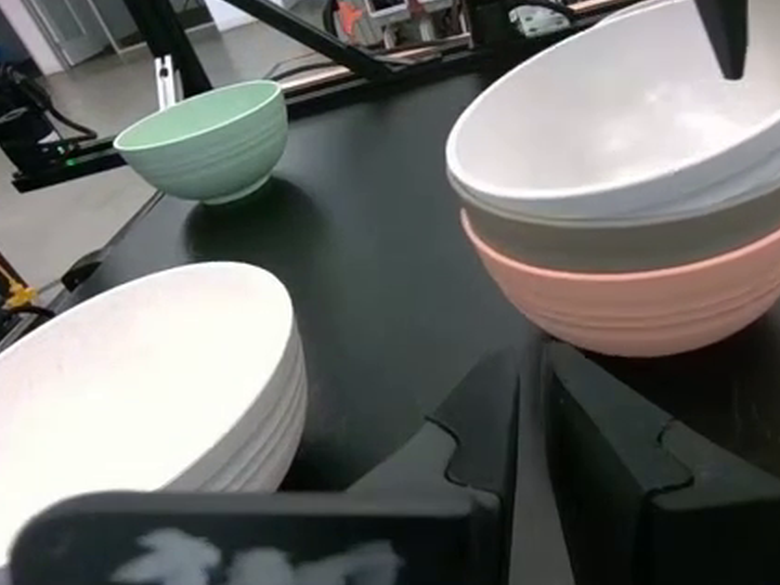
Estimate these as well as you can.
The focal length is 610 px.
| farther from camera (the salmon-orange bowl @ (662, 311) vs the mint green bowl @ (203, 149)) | the mint green bowl |
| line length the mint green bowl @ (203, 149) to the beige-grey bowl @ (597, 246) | 392mm |
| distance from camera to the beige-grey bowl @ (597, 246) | 188mm |
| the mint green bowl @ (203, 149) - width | 127mm |
